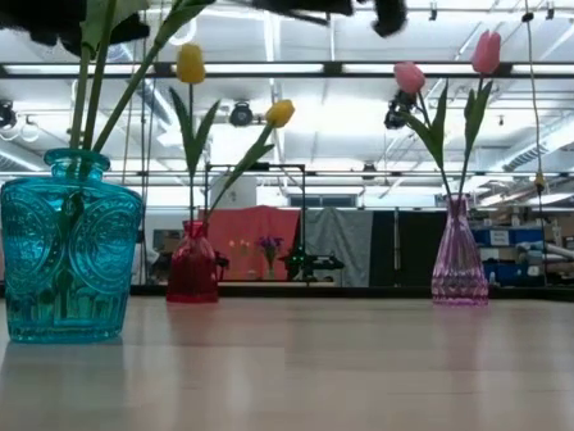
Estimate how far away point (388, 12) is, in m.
0.34
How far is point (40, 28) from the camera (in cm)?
33.8
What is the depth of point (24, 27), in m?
0.37
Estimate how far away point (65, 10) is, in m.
0.35
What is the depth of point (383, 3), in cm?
37.1
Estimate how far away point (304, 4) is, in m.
0.33
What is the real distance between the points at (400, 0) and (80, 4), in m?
0.27
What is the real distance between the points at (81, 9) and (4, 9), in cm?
6.7
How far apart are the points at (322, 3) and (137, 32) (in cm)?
19.1
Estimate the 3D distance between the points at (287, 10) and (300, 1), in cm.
2.4
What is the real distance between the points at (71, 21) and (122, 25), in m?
0.04
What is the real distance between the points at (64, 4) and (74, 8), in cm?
0.9
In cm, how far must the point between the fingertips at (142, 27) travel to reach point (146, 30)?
1.8
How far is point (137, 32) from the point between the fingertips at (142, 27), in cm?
2.0
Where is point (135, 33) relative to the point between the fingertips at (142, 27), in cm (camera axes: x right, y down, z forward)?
-1.3, -0.2, 1.7
